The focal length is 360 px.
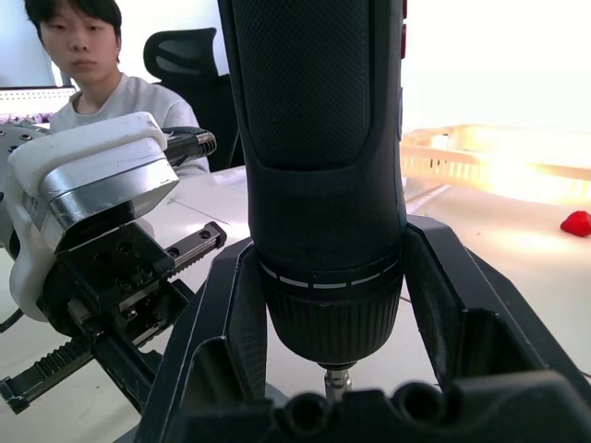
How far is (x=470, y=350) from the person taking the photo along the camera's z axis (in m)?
0.06

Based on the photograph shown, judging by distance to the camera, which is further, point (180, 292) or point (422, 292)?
point (180, 292)

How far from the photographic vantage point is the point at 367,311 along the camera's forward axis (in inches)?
3.29

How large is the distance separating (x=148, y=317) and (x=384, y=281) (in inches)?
4.23

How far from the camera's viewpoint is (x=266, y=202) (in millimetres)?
78

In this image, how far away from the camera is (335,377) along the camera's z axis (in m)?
0.10

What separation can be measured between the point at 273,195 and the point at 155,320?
104 mm

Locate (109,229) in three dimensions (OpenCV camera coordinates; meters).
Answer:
(-0.067, 0.004, 0.130)

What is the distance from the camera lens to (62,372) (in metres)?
0.14

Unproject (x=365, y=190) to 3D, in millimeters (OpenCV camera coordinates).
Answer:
(14, -6, 72)

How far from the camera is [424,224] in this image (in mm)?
84

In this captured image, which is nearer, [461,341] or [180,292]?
[461,341]

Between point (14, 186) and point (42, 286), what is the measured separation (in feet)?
0.17

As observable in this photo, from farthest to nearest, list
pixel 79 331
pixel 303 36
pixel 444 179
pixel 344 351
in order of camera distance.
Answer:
pixel 444 179 → pixel 79 331 → pixel 344 351 → pixel 303 36

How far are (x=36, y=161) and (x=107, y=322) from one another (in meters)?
0.07

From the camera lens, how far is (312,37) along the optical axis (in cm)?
6.0

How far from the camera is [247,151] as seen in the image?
0.08m

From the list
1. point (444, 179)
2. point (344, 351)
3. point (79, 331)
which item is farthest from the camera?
point (444, 179)

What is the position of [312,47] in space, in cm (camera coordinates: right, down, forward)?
(0.3, -2.9, 6.1)

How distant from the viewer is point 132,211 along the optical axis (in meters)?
0.12

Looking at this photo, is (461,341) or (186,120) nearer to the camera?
(461,341)

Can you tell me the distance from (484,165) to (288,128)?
42.0cm

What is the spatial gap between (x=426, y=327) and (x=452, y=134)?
0.66 m
